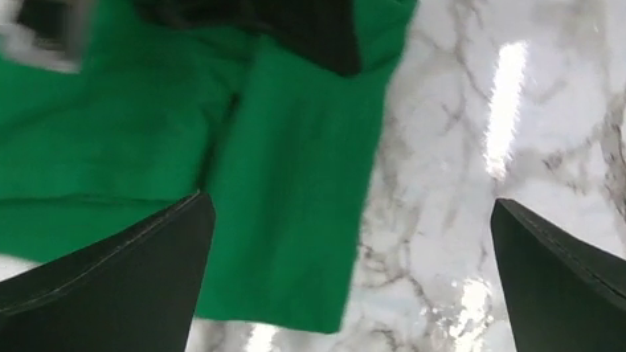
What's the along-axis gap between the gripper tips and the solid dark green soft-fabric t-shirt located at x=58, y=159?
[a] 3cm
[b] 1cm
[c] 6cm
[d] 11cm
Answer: [d] 11cm
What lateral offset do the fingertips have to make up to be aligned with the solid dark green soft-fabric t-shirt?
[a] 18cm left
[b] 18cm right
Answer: [a] 18cm left
